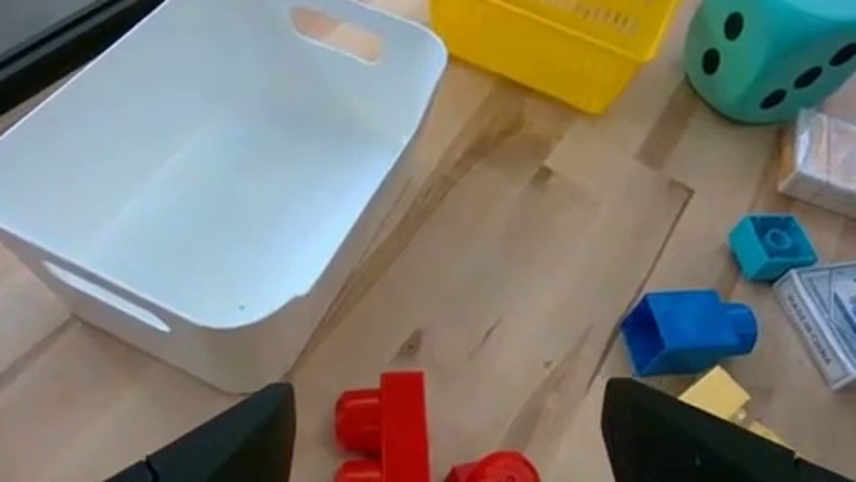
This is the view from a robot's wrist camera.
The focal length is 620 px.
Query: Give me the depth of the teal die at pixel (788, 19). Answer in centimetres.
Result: 36.2 centimetres
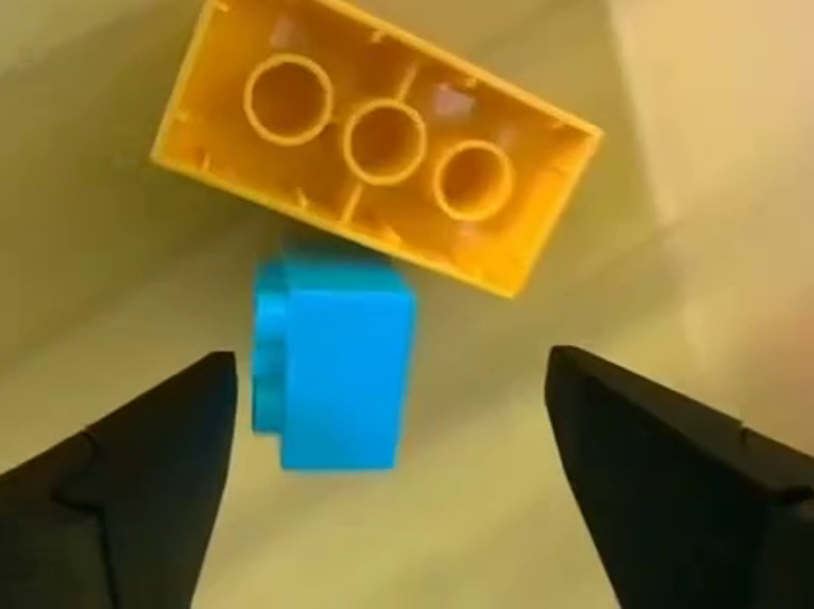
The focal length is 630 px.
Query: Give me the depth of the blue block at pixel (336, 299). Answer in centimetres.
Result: 9.5 centimetres
